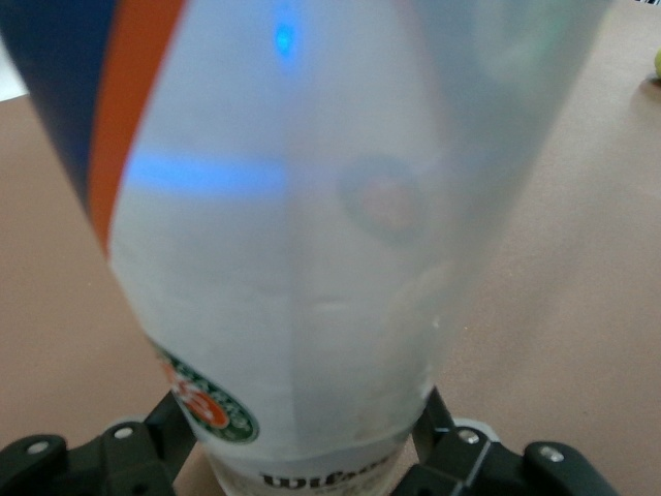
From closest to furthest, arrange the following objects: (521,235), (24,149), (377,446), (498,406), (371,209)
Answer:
(371,209), (377,446), (498,406), (521,235), (24,149)

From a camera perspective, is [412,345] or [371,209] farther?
[412,345]

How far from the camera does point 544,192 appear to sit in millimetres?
339

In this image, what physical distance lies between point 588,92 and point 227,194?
0.586 metres

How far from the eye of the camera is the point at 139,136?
6.3 cm

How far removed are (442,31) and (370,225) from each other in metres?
0.033

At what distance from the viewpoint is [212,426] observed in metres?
0.098

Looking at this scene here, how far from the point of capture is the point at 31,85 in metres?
0.071

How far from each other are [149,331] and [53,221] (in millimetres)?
241

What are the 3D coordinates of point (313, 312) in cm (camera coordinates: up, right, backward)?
(-1.1, -0.4, -7.4)

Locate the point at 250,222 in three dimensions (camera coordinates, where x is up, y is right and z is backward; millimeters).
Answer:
(5, -14, -65)

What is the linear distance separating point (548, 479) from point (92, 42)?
0.119 meters

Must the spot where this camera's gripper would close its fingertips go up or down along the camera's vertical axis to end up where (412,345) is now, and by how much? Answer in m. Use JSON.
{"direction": "up", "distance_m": 0.040}

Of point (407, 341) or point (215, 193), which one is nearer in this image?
point (215, 193)

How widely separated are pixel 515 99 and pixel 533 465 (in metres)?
0.114

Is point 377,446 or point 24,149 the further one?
point 24,149

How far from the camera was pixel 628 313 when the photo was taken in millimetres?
251

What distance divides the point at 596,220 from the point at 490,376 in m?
0.187

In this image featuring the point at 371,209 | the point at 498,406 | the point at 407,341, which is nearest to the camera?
the point at 371,209

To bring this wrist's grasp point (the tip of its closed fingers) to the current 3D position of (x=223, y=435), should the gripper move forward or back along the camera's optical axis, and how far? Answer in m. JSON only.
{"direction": "back", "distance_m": 0.066}

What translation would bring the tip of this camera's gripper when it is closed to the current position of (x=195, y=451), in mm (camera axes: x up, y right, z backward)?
(-26, -51, -13)

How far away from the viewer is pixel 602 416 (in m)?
0.201

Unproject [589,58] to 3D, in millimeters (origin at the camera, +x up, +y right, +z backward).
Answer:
(292, 384, -597)

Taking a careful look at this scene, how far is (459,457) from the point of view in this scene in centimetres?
10.1

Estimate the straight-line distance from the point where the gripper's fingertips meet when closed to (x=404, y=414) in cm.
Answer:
5.9

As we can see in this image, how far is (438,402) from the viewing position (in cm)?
13.2

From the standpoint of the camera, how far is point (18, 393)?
188mm
